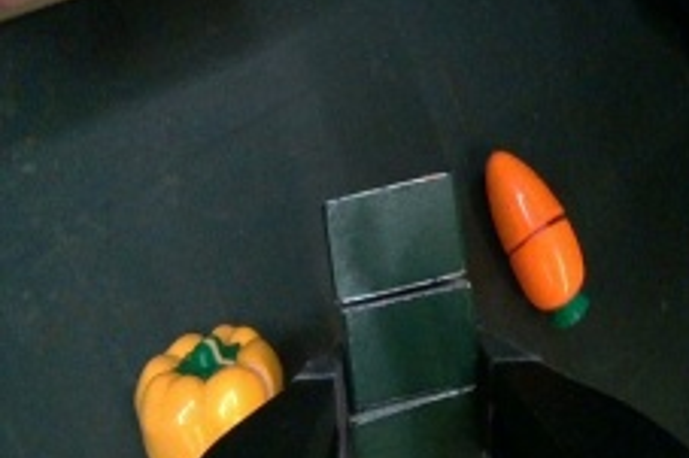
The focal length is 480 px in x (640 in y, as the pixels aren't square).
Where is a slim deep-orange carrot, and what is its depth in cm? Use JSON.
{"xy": [535, 232], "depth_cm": 25.5}
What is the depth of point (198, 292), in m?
0.204
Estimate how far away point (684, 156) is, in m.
0.363
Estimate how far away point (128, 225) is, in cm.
19.4
